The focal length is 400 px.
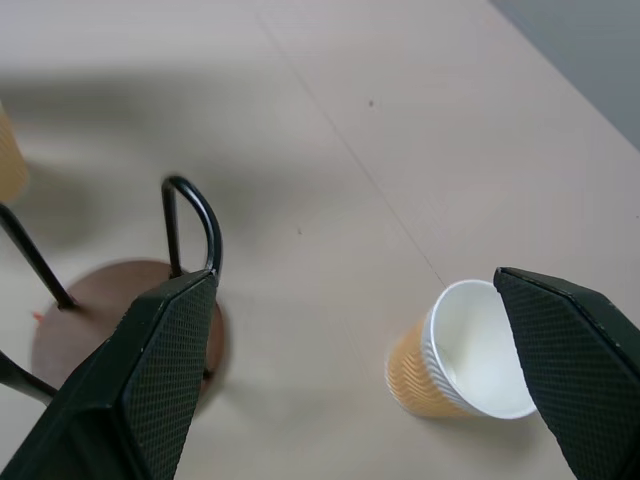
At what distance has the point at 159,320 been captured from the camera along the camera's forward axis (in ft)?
0.23

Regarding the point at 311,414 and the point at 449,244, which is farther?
the point at 449,244

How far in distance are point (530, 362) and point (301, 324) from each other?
215 mm

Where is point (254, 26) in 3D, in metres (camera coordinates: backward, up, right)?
(-0.440, 0.242, -0.069)

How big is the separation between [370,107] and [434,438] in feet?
1.07

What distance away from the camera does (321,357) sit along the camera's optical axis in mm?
283

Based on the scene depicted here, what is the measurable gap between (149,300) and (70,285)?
0.21 m

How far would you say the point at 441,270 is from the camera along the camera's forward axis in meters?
0.35

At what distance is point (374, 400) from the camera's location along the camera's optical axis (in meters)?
0.28

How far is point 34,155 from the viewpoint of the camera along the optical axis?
29.1 cm

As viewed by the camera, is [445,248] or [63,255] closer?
[63,255]

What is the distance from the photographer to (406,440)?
27.2 cm

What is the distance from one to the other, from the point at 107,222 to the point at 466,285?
0.25m

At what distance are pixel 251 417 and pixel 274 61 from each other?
1.150 ft

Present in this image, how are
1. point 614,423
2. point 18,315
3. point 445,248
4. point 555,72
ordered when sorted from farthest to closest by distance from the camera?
point 555,72
point 445,248
point 18,315
point 614,423

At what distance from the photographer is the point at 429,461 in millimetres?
270

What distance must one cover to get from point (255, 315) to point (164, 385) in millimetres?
216

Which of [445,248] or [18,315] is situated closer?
[18,315]

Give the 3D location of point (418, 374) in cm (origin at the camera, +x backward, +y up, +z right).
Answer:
(-24.0, -8.1, 6.3)

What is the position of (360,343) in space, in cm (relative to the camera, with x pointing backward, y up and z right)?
(-29.8, -7.7, 3.4)

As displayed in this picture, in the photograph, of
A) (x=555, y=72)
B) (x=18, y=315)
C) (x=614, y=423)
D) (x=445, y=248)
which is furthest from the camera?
(x=555, y=72)

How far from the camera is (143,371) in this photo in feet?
0.20

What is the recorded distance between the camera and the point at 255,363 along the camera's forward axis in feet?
0.88
